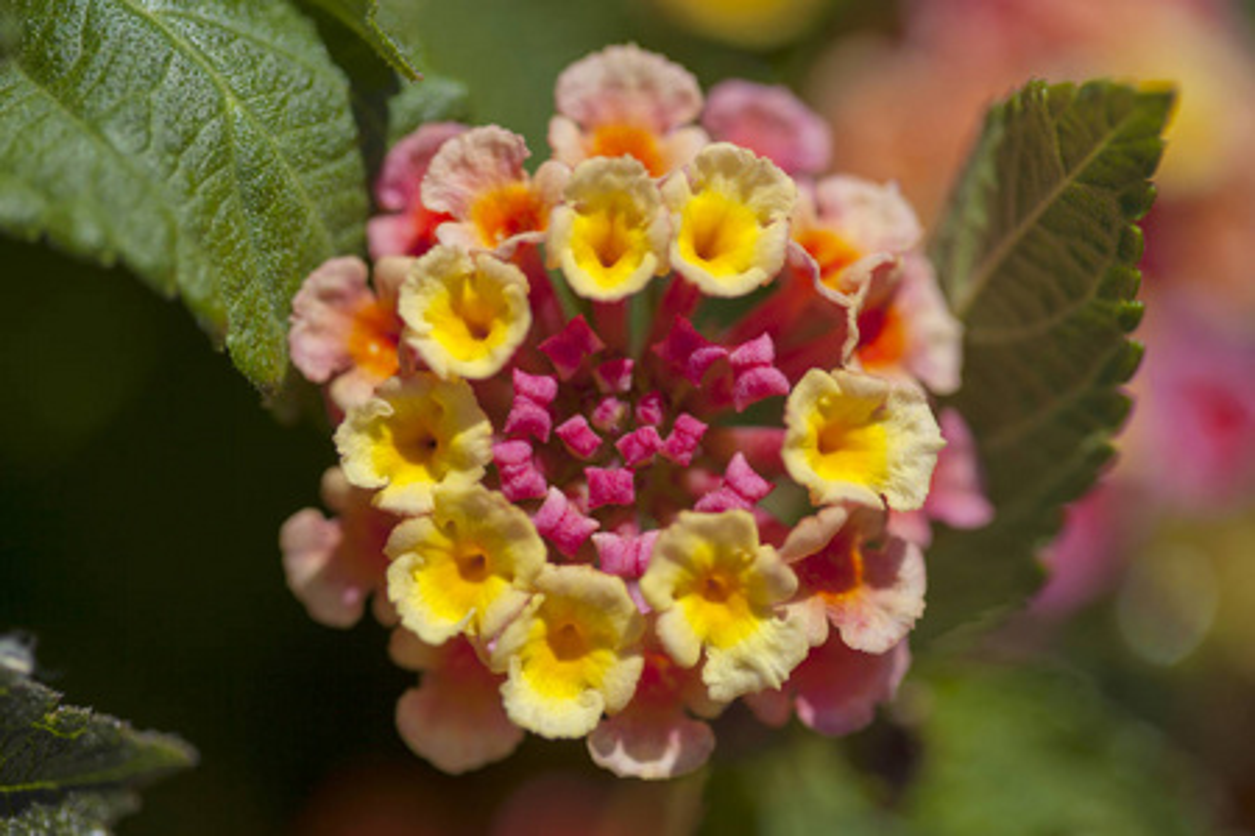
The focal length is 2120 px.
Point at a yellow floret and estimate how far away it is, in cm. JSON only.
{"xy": [723, 603], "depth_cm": 8.7}
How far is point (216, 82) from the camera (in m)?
0.090
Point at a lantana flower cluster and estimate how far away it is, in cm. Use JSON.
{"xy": [634, 427], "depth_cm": 9.3}
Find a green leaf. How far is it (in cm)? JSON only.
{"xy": [1041, 321], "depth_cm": 10.2}
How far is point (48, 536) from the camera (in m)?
0.115
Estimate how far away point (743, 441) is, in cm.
9.5
